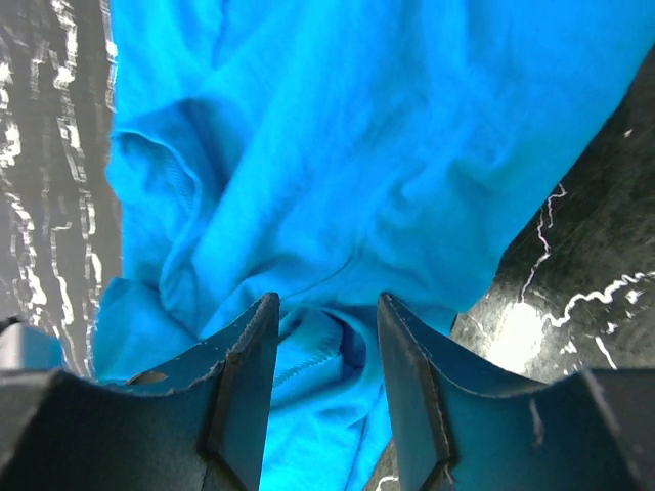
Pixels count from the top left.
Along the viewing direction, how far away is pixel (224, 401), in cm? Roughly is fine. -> I'd estimate 8 cm.
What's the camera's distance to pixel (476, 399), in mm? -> Around 51 mm.
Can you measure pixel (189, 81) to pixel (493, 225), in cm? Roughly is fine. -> It's about 15 cm.
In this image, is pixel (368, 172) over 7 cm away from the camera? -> yes
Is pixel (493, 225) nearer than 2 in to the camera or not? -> no
